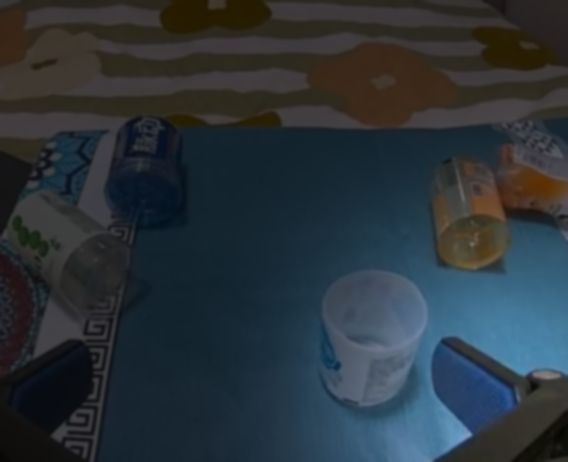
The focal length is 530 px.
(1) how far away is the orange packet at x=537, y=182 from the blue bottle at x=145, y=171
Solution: 34.1 centimetres
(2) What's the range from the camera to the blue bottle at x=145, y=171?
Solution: 41.8 centimetres
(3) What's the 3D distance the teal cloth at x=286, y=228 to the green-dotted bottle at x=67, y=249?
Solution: 18.7 centimetres
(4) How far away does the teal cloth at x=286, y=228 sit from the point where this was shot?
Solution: 45.4 centimetres
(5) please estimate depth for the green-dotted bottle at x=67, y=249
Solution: 35.3 centimetres
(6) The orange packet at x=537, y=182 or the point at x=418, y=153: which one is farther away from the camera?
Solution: the point at x=418, y=153
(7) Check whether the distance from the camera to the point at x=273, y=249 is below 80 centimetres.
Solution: yes
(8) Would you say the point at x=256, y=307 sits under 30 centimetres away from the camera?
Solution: no
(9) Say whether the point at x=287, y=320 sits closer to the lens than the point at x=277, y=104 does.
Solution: yes
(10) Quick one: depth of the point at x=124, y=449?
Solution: 31.2 centimetres
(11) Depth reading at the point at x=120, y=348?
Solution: 36.7 centimetres
